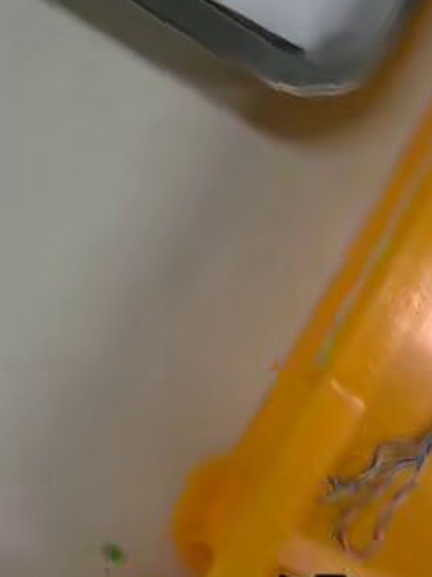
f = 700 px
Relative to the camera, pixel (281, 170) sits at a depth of 26.2cm.
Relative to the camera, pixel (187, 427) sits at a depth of 26.4cm.
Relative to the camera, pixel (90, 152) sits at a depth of 24.3cm.
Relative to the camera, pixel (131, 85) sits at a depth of 24.4cm.
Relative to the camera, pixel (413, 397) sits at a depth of 28.3cm.
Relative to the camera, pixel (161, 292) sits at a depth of 25.5cm.
